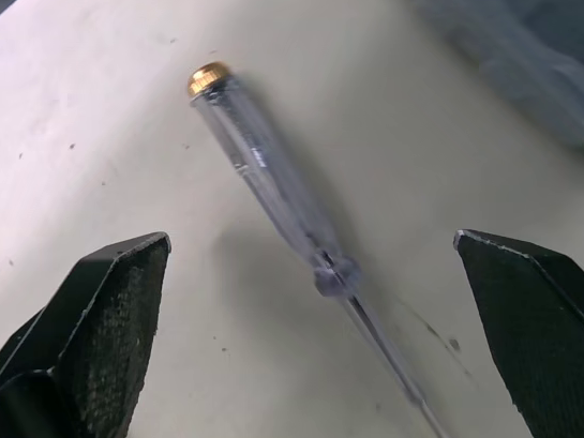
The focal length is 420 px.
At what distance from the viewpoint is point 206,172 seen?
4.60 inches

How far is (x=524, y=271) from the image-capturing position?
0.251 feet

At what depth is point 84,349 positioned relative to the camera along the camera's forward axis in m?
0.059

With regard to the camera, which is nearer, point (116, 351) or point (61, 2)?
point (116, 351)

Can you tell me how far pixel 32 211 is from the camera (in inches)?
4.60

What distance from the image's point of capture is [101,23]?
4.64 inches

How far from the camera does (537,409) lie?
0.074 m

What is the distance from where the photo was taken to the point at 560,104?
101mm

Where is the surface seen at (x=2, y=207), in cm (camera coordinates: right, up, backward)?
(-8.3, 0.3, -11.6)

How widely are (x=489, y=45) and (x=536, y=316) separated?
6.6 centimetres

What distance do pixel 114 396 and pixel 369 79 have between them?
0.099 metres

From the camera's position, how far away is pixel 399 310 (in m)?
0.114

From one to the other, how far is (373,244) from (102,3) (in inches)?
4.06

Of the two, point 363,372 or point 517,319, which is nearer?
point 517,319

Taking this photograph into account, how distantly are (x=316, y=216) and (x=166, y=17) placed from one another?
0.234 feet

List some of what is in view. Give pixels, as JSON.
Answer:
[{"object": "clear-handled screwdriver", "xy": [273, 193]}]

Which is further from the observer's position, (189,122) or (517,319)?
(189,122)

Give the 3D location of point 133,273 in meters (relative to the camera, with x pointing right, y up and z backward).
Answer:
(-0.030, -0.010, -0.077)
